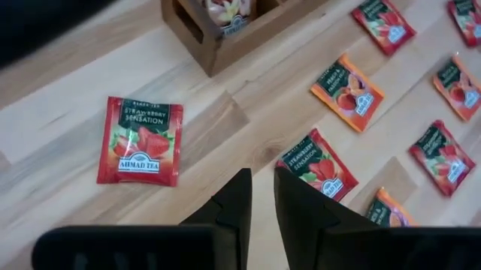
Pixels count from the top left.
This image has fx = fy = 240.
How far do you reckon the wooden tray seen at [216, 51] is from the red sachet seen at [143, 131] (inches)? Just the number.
4
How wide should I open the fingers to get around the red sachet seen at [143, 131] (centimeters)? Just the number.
6
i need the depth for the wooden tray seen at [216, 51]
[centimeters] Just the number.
20
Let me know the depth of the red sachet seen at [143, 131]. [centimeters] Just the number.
21
